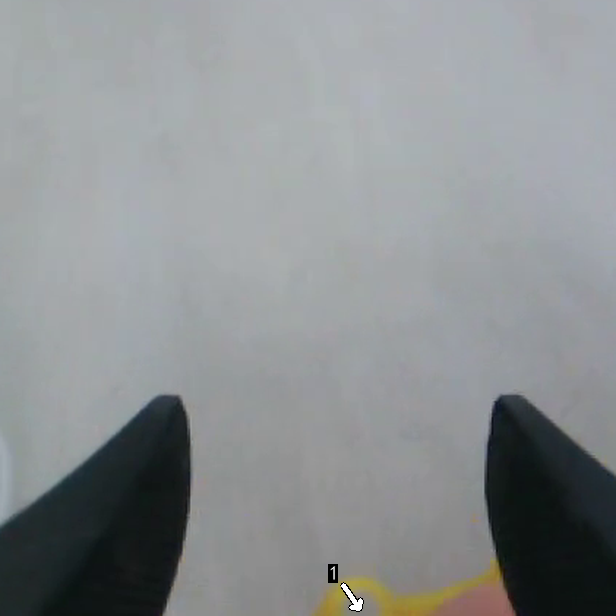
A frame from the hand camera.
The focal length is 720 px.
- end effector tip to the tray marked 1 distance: 116 mm
